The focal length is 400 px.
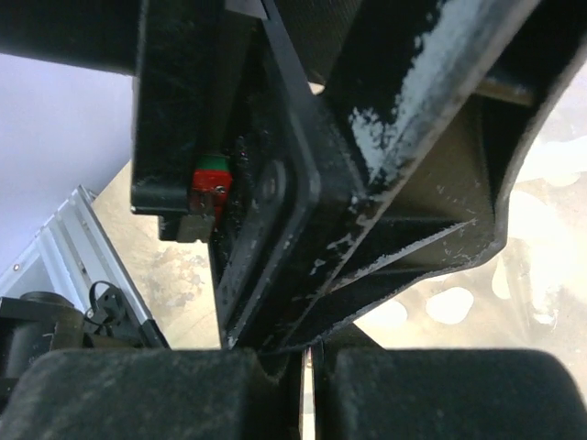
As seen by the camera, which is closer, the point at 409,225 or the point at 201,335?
the point at 409,225

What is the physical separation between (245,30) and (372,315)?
282 mm

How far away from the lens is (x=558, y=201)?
0.28 m

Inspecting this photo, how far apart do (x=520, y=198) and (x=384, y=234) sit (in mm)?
274

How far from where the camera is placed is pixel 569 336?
24.8 centimetres

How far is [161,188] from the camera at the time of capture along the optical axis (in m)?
0.08

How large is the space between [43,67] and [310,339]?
1.712ft

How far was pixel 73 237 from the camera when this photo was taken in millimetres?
544

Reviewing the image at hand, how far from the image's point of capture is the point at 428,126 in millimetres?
39

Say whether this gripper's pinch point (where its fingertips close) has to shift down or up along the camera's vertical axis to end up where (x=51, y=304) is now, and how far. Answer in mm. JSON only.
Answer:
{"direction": "down", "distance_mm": 36}

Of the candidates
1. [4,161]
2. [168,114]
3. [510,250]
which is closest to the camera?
[168,114]

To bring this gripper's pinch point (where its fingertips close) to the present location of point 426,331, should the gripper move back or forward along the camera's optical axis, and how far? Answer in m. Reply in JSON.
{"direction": "forward", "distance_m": 0.144}

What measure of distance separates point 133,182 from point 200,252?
36.2cm

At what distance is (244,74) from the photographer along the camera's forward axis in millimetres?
68

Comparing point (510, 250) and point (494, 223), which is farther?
point (510, 250)

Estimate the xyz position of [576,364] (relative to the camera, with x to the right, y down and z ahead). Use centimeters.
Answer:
(18.0, 9.2, 24.0)

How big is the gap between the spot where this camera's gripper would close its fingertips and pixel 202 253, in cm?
29.8

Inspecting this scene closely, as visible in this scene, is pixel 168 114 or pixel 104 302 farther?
pixel 104 302

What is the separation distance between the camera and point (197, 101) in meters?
0.07

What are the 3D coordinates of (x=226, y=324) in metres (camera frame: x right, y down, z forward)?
(-0.012, 0.019, 0.072)

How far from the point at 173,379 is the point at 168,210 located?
0.159 feet

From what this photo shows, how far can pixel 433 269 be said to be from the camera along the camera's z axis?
0.340 ft

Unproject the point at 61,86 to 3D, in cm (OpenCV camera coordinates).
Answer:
(-27.7, -16.0, 48.9)

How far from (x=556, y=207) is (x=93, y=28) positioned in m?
0.31

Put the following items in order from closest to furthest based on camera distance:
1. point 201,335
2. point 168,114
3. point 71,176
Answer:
point 168,114 → point 201,335 → point 71,176

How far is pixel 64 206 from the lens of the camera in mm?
579

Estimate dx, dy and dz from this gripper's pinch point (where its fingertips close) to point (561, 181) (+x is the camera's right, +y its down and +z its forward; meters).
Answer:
(0.196, -0.058, 0.140)
